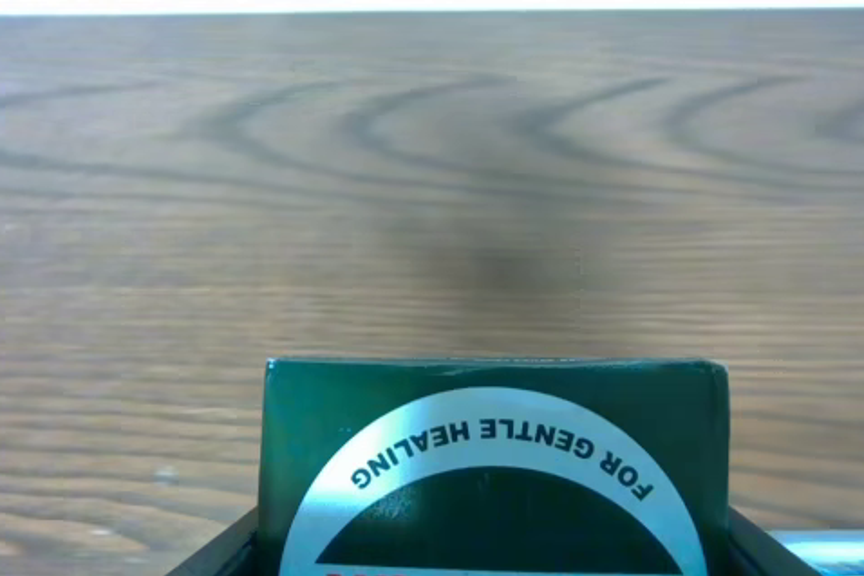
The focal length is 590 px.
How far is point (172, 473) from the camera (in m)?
0.302
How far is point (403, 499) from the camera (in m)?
0.075
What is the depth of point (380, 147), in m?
0.374
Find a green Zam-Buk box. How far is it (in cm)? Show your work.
Pixel: (494, 511)
Edge pixels: (259, 504), (725, 504)
Apparent size = 725 − 259 = 466 px
True size ≈ 6.1 cm
Distance from the camera = focal length × true size ÷ apparent size = 590 × 6.1 ÷ 466 = 7.7 cm
